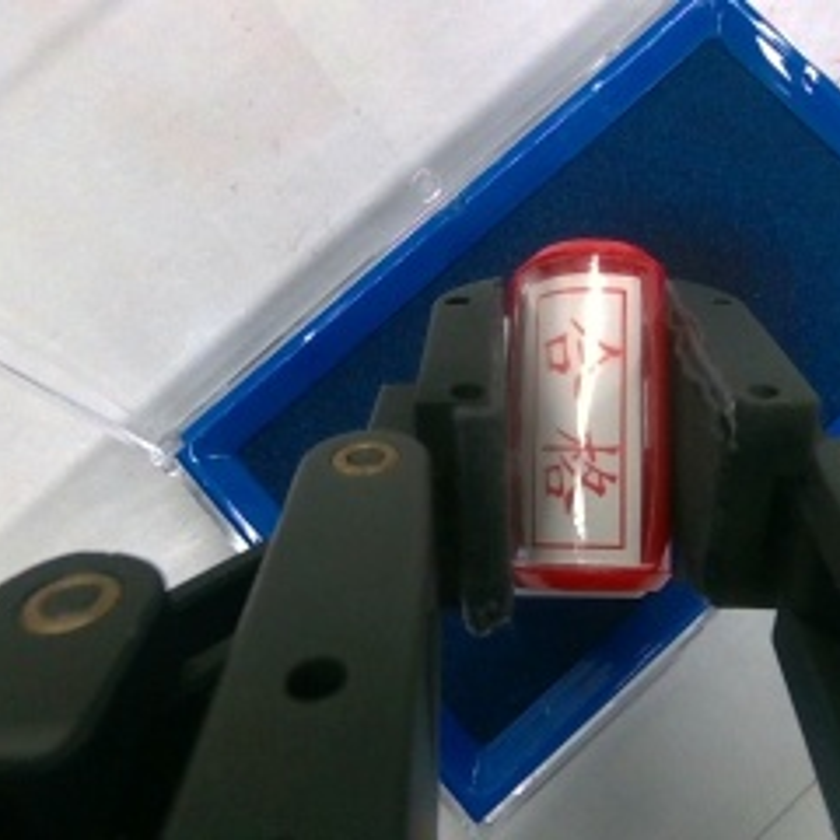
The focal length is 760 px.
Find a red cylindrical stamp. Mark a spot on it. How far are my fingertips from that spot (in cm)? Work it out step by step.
Where the fingertips would meet: pixel (562, 387), depth ≈ 10.8 cm
Red cylindrical stamp: pixel (586, 292), depth ≈ 10.4 cm
Ahead = object depth - fingertip depth = 10.4 - 10.8 = -0.4 cm
Right of the fingertips ≈ 0.3 cm
Down from the fingertips ≈ -1.3 cm
Total distance = sqrt(ahead^2 + right^2 + down^2) = sqrt((-0.4)^2 + 0.3^2 + (-1.3)^2) = 1.4 cm
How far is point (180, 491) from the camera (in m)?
0.149
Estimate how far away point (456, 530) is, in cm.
8.8
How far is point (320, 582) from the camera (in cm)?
6.3
